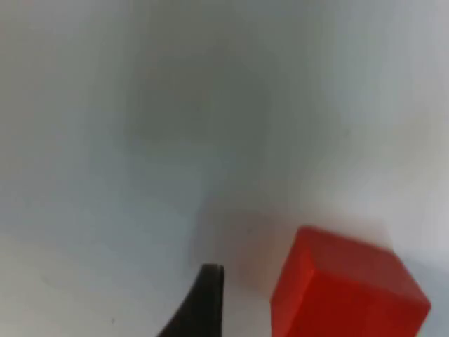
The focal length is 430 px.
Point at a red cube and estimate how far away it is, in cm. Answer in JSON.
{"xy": [347, 287], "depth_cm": 16.6}
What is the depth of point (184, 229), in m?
0.225
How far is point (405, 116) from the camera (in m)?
0.199
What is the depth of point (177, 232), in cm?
22.6
